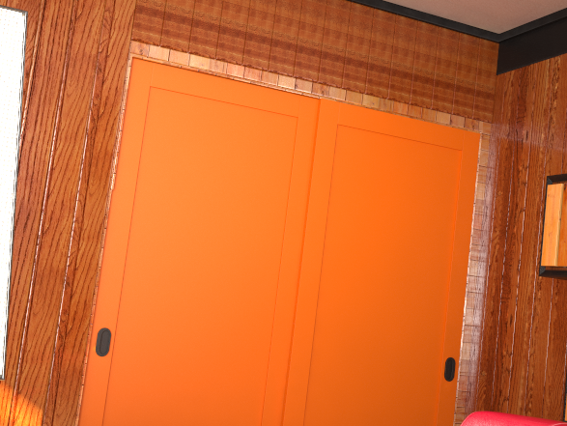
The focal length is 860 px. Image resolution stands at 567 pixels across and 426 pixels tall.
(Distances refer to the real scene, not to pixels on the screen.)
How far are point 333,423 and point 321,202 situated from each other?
98 cm

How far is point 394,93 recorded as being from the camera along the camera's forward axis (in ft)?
13.0

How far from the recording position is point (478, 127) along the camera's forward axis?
4.14 m

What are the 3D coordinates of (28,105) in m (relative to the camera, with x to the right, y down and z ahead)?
(-0.97, -0.41, 3.35)

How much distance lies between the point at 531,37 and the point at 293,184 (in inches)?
52.6

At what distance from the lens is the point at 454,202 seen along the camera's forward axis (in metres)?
4.08

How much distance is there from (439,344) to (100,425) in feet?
5.14

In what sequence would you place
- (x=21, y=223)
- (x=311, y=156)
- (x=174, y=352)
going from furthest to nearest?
(x=311, y=156)
(x=174, y=352)
(x=21, y=223)

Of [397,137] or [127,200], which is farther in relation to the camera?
[397,137]

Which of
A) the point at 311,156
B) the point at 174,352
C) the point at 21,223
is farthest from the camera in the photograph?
the point at 311,156

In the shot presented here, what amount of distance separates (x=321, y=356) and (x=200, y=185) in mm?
917

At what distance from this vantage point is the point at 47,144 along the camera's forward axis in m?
3.37

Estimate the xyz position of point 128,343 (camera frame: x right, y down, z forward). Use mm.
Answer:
(-615, 522, 3502)

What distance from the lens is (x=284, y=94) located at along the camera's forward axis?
3.79 meters

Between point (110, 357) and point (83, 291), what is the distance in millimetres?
293

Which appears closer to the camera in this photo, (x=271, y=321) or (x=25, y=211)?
(x=25, y=211)

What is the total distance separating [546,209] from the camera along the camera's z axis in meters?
3.19

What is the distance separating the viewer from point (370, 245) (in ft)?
12.8

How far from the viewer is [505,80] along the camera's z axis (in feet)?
13.4

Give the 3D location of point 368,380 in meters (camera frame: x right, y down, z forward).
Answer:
(0.38, 0.75, 3.86)

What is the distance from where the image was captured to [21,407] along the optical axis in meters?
3.29

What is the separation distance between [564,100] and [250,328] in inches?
66.4

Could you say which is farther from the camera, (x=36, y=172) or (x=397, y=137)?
(x=397, y=137)
